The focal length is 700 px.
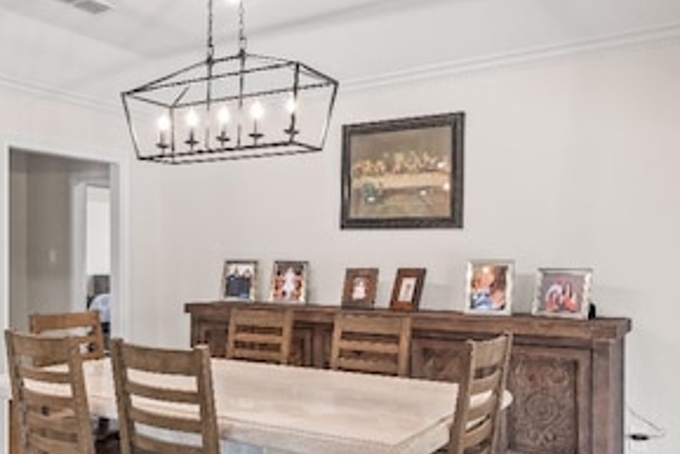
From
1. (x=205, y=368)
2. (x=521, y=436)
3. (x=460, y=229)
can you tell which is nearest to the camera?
(x=205, y=368)

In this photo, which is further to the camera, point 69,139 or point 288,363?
point 69,139

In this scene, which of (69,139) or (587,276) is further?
(69,139)

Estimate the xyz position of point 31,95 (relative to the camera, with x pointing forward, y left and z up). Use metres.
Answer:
(4.49, 1.99, 0.84)

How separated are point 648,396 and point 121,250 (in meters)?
3.60

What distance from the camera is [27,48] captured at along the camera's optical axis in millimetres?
4145

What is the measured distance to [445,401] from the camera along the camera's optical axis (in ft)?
8.23

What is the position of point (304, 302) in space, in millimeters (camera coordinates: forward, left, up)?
(4505, 236, -496)

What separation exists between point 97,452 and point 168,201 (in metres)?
2.95

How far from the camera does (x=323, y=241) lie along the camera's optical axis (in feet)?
15.0

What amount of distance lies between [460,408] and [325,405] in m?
0.51

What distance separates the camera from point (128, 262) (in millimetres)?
5139

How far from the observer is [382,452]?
1916 millimetres

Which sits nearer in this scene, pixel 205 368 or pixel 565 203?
pixel 205 368

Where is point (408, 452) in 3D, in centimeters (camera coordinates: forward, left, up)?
(197, -19, -65)

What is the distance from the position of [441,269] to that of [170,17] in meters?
2.08

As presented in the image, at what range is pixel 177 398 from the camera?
2.10 m

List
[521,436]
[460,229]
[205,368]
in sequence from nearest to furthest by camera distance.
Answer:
[205,368] → [521,436] → [460,229]

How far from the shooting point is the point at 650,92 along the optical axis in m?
3.67

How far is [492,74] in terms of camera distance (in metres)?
4.07

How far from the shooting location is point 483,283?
387 centimetres

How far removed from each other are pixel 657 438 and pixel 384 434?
6.96 ft

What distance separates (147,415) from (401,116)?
270cm
